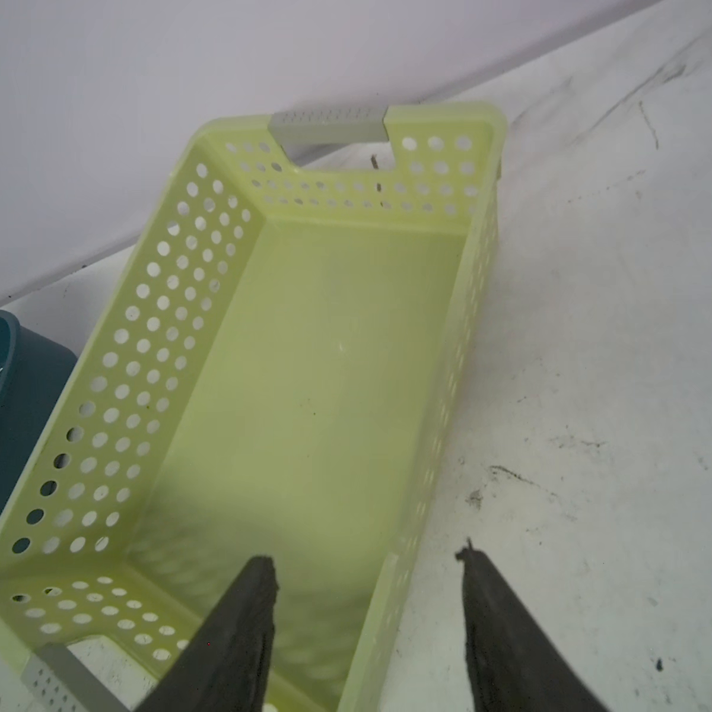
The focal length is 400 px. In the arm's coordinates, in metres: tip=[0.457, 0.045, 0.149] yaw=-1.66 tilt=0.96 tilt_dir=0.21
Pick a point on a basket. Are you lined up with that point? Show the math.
Basket: pixel (248, 423)
Going straight down, the gripper lands at: (458, 556)
Error right in the picture: about -0.132 m
Error up in the picture: about 0.076 m
Picture right, in the arm's axes = (cos(yaw), sin(yaw)) = (cos(-1.66), sin(-1.66)) = (-0.089, -0.996)
Picture up, in the arm's axes = (-sin(yaw), cos(yaw)) = (0.996, -0.089)
Move = error right * picture right + error up * picture up = -0.132 * (-0.089, -0.996) + 0.076 * (0.996, -0.089) = (0.087, 0.125) m
Goal = tip + move = (0.457, 0.045) + (0.087, 0.125) = (0.544, 0.170) m
Distance to move = sqrt(0.087^2 + 0.125^2) = 0.152 m
Lined up (within 0.02 m)? 0.152 >= 0.02, so no
